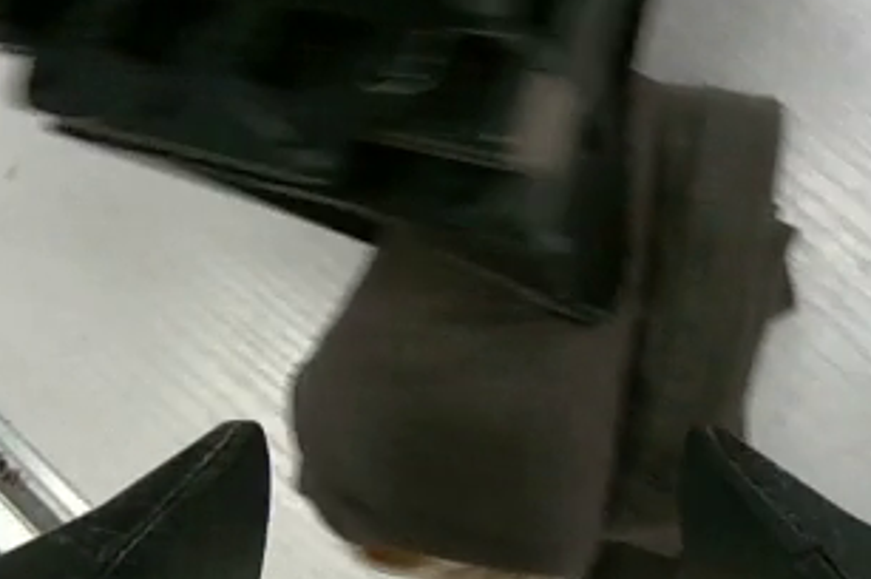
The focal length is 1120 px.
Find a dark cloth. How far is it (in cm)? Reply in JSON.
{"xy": [475, 429], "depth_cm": 16.7}
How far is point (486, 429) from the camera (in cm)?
16.7
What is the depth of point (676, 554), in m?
0.201
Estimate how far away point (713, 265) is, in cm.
18.8
